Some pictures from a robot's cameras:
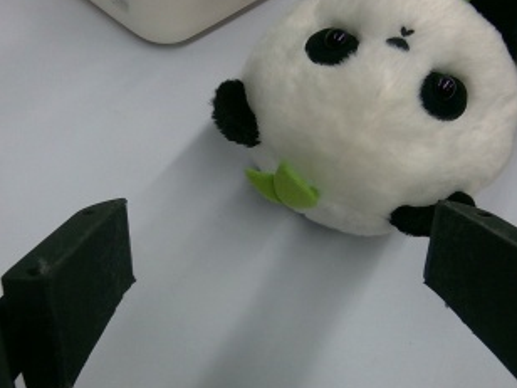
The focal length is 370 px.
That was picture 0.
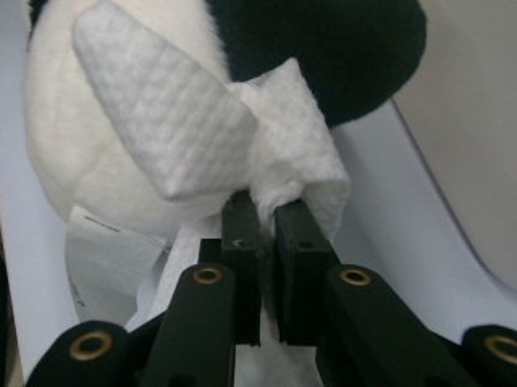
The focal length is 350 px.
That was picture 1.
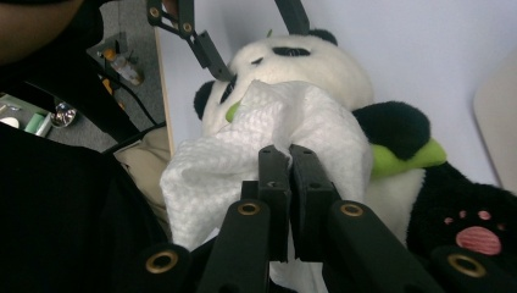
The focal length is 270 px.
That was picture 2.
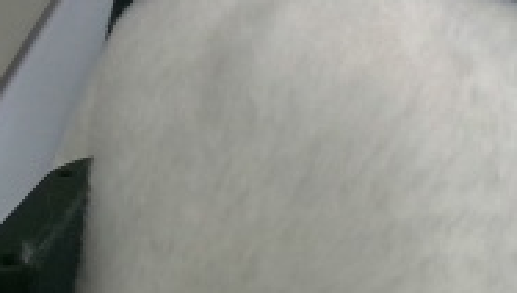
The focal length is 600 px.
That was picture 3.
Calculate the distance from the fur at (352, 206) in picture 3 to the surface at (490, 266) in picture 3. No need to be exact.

18 millimetres

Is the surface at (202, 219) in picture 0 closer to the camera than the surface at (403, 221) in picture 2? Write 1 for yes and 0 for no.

0

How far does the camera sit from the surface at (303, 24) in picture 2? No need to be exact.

213 millimetres

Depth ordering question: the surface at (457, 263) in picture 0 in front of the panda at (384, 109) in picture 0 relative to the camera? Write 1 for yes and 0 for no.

1

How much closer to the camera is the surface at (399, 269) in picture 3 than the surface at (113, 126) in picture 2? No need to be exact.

480 millimetres

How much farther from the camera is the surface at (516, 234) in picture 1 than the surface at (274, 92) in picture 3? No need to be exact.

115 millimetres

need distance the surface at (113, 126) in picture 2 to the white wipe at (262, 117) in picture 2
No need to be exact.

520 millimetres

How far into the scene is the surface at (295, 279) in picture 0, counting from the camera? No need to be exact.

205 millimetres

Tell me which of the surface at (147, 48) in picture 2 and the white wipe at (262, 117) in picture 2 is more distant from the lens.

the surface at (147, 48) in picture 2

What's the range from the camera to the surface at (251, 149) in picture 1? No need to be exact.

100 millimetres

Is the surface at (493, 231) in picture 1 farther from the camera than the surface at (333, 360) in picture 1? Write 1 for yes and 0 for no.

1

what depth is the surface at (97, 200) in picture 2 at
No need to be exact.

327 millimetres

